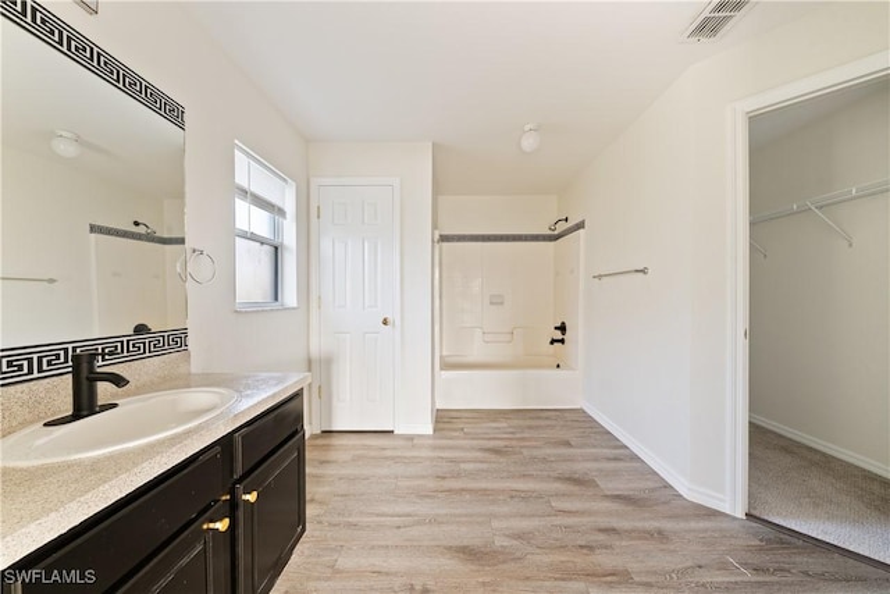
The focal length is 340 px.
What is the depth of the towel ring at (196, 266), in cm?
142.3
